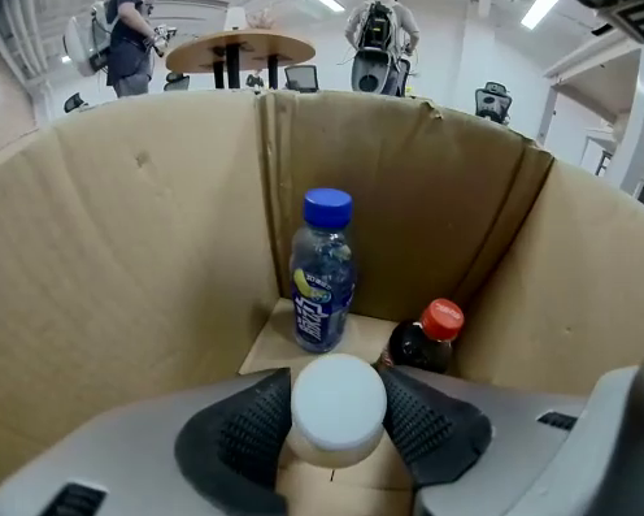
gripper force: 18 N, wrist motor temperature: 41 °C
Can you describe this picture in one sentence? A gripper holds a white-capped bottle over an open cardboard box containing a blue-capped bottle and a dark red-capped bottle, with people and a round table in the room beyond.
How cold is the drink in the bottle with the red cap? I can't tell its temperature from a photo.
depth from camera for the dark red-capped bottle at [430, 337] 12.6 centimeters
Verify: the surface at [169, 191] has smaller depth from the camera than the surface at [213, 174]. yes
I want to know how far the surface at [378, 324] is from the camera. 28.1 centimeters
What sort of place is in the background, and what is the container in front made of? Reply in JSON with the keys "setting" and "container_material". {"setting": "indoor room with white walls, a round table and chairs", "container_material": "cardboard"}
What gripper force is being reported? 18 N
